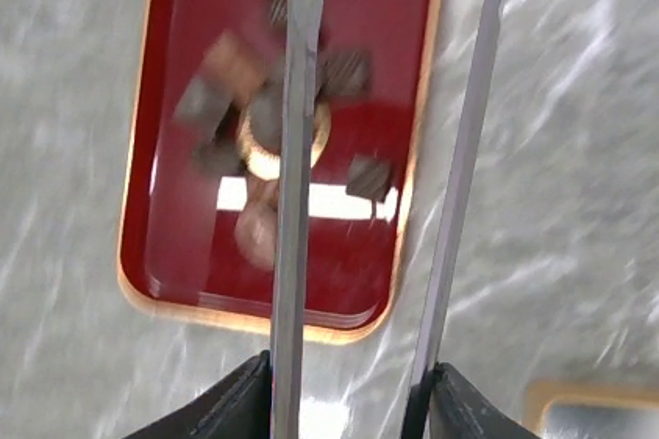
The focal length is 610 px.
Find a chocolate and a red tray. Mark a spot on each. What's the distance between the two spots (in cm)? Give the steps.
Chocolate: at (369, 177), depth ≈ 35.5 cm
Red tray: at (181, 264), depth ≈ 37.9 cm
Offset in the image plane ≈ 12.7 cm
Depth offset = 37.9 - 35.5 = 2.4 cm
Distance = √(offset in the image plane² + depth offset²) = √(12.7² + 2.4²) = 12.9 cm
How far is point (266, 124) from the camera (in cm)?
35.1
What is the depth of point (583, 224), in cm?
36.5
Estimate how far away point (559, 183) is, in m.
0.36
